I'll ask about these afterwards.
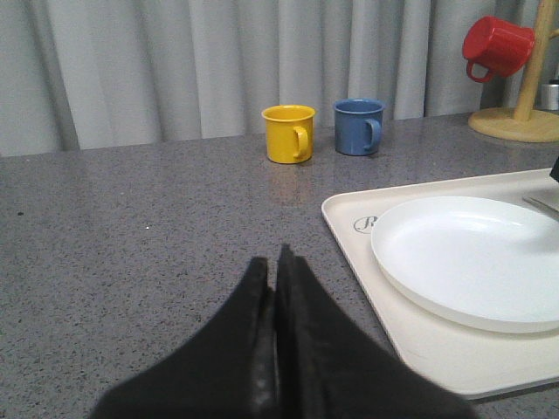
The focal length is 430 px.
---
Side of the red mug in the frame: right.
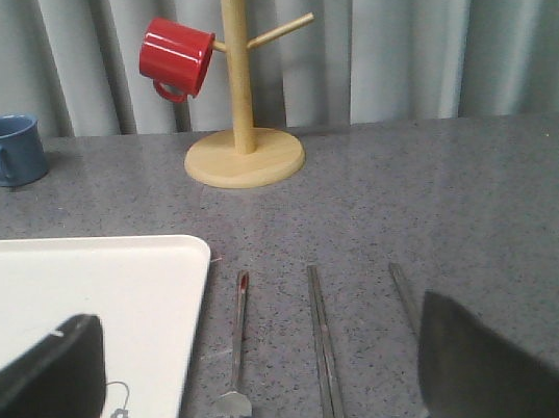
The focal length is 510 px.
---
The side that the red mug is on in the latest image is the left.
